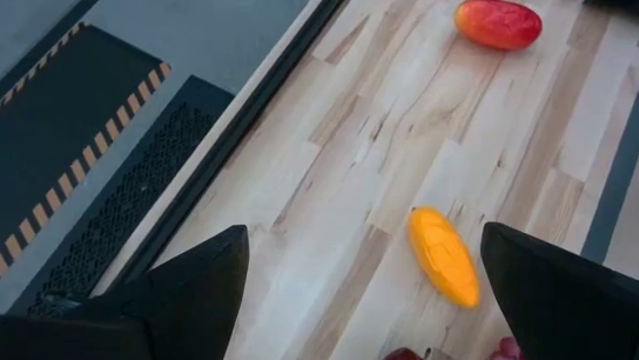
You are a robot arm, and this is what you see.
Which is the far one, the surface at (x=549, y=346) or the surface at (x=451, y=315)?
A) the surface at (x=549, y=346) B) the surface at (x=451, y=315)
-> B) the surface at (x=451, y=315)
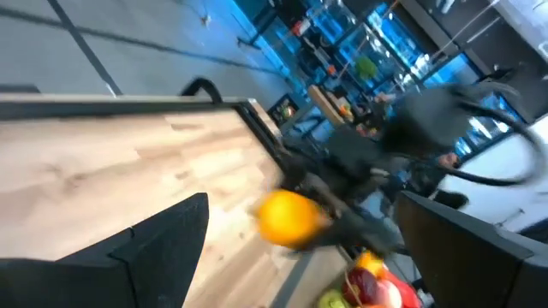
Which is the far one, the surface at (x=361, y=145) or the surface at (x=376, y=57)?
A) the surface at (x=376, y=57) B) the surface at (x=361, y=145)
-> A) the surface at (x=376, y=57)
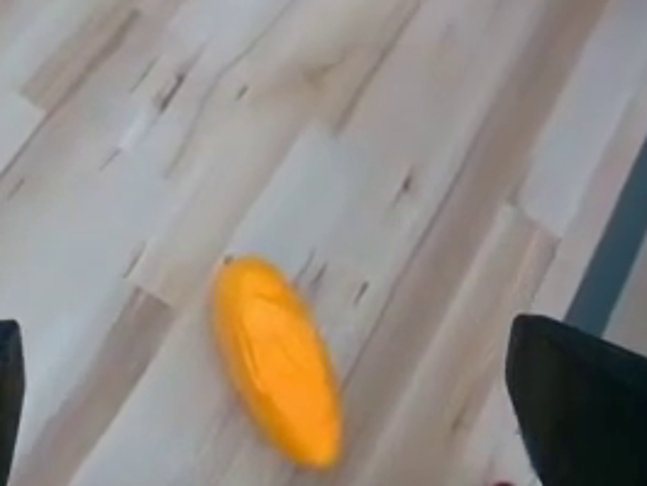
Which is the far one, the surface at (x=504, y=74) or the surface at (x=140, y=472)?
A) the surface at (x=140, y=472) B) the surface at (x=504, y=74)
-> B) the surface at (x=504, y=74)
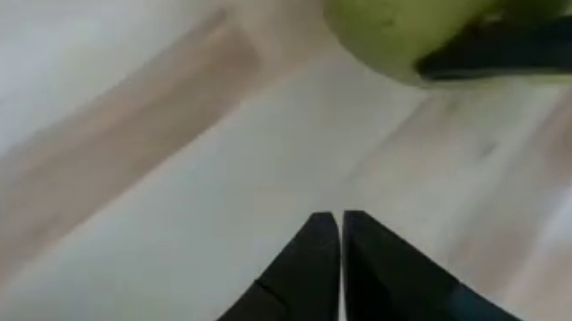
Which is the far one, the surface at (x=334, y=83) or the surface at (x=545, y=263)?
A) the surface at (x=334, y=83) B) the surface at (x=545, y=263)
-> B) the surface at (x=545, y=263)
